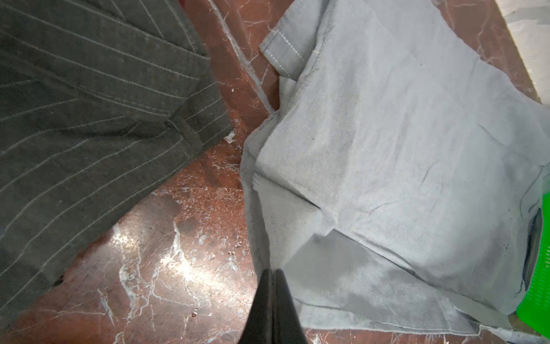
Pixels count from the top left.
Range to the grey shirt located at x=387, y=134?
A: 154 centimetres
B: 46 centimetres
C: 84 centimetres
D: 25 centimetres
Answer: D: 25 centimetres
Quick one: depth of the spot at pixel x=253, y=162?
A: 18 centimetres
B: 37 centimetres
C: 77 centimetres
Answer: A: 18 centimetres
How far off is the spot at pixel x=377, y=103 from whoever took this picture?
A: 24 centimetres
B: 36 centimetres
Answer: A: 24 centimetres
Seen from the camera, which is farther off, the spot at pixel x=345, y=173 or the spot at pixel x=194, y=299?
A: the spot at pixel x=345, y=173
B: the spot at pixel x=194, y=299
Answer: A: the spot at pixel x=345, y=173
